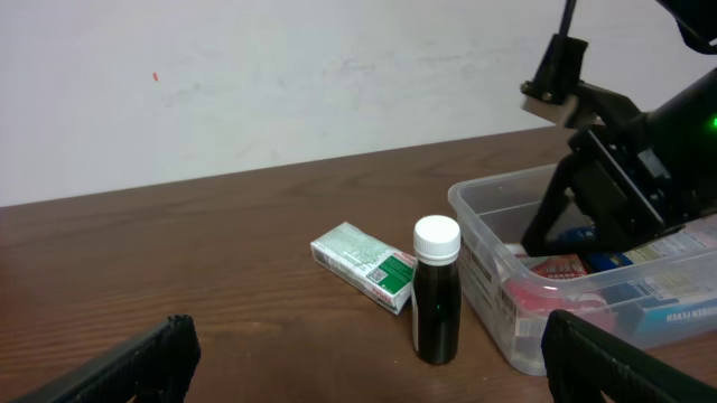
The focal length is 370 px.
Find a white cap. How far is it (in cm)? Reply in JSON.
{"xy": [437, 231], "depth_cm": 23.0}
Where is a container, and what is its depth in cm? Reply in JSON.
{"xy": [648, 300], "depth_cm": 23.3}
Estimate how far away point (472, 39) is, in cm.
55.9
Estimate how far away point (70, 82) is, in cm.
51.3
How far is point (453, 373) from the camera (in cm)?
26.5
